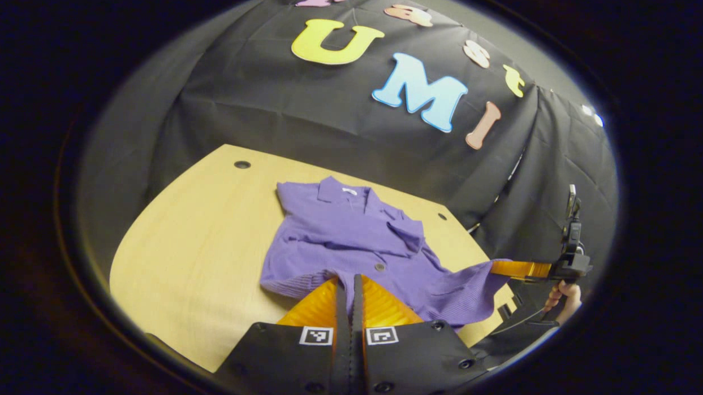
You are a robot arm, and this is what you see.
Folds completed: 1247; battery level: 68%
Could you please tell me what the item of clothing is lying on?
A light wooden table
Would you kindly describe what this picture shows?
A fisheye view shows two grippers with orange fingers holding a purple collared garment on a light wooden table, with colourful letters on a black curtain behind.
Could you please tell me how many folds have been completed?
1247 folds have been completed.
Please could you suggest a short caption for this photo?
Two grippers handling a purple shirt
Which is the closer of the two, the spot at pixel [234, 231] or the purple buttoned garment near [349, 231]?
spot at pixel [234, 231]
